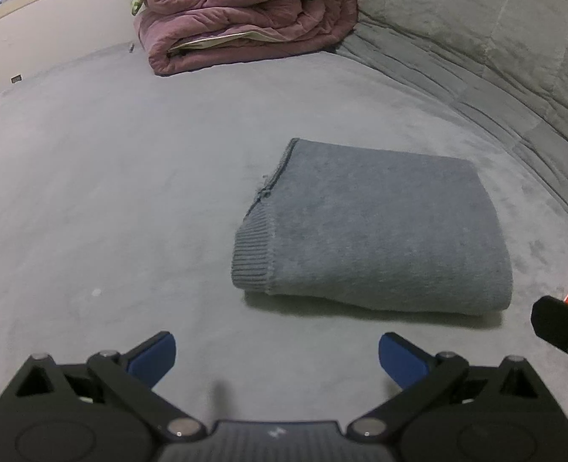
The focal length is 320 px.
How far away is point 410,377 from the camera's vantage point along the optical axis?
0.11 meters

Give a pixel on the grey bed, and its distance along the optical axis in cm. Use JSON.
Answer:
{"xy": [89, 172], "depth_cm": 32.3}

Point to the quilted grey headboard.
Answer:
[512, 33]

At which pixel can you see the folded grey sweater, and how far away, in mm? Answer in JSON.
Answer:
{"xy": [372, 232], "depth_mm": 197}

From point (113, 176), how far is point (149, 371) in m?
0.28

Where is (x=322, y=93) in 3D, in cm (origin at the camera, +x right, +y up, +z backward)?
(6.1, 22.1, -47.2)

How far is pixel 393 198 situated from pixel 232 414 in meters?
0.18

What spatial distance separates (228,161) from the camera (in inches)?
13.04

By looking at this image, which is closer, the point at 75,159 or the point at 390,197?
the point at 390,197

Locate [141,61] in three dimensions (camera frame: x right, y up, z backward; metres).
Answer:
(-0.367, 0.454, -0.686)

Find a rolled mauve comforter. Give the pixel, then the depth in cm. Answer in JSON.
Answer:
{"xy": [246, 12], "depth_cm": 57.1}

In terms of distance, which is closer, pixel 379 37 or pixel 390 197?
pixel 390 197

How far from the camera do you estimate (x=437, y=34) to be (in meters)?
0.47

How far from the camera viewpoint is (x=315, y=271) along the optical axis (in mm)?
190

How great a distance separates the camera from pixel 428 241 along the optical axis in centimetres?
19.1

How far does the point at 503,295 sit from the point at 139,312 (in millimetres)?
256

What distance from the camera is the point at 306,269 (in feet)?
0.63

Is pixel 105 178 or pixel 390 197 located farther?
pixel 105 178

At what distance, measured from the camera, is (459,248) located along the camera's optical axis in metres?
0.19

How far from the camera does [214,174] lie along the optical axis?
1.029 ft

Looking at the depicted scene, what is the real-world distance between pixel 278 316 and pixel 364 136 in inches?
10.37
